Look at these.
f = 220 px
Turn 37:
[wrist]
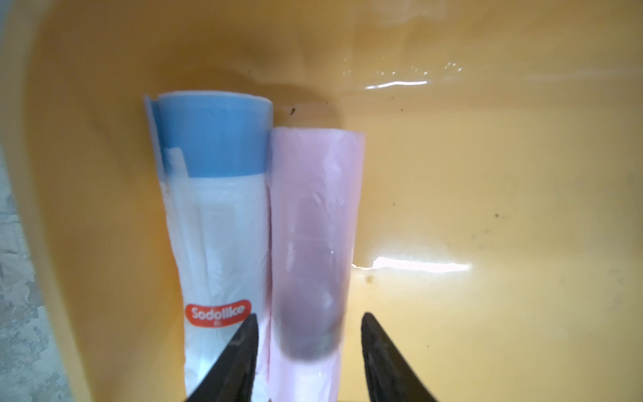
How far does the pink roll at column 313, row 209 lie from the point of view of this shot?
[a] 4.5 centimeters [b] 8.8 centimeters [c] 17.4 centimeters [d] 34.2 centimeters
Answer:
b
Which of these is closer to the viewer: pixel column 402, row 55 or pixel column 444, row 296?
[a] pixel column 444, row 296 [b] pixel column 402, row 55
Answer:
b
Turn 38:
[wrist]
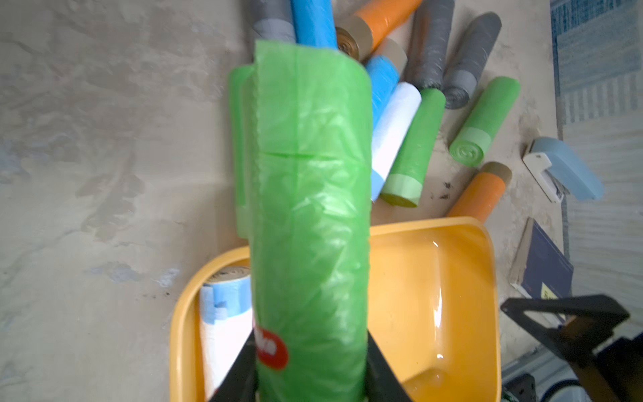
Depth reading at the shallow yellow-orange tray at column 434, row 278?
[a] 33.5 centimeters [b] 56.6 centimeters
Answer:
a
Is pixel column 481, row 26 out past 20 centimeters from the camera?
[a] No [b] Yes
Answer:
b
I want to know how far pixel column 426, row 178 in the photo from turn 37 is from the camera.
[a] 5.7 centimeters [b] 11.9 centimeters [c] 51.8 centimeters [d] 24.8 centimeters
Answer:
b
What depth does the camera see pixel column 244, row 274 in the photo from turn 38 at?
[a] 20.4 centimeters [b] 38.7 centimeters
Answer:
a
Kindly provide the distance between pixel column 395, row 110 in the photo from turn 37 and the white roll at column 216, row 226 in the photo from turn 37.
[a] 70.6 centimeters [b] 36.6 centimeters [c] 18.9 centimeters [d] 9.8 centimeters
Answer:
d
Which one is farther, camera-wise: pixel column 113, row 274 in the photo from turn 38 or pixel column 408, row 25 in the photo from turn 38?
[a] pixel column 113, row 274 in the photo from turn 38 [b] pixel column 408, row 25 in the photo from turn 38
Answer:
b
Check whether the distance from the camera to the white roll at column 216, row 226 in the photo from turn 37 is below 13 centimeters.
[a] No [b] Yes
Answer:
b
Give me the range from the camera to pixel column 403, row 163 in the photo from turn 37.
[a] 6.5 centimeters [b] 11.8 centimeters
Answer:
b
